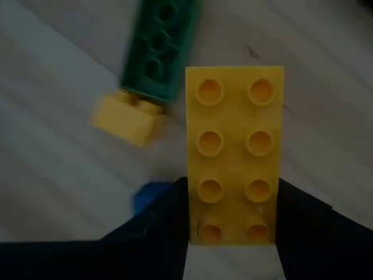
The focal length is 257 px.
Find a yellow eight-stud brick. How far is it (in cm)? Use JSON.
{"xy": [232, 118], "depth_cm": 8.4}
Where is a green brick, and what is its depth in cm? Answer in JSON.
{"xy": [158, 54], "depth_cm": 14.4}
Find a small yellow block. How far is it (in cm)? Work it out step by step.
Pixel: (126, 118)
Edge pixels: (120, 137), (137, 99)
Size in pixels = sqrt((137 - 120)^2 + (137 - 99)^2) = 42 px
Real size ≈ 2.4 cm
Depth = focal length * real size / size in pixels = 257 * 2.4 / 42 = 14.7 cm
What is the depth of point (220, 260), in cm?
18.4
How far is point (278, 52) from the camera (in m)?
0.16
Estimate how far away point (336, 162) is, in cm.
17.0
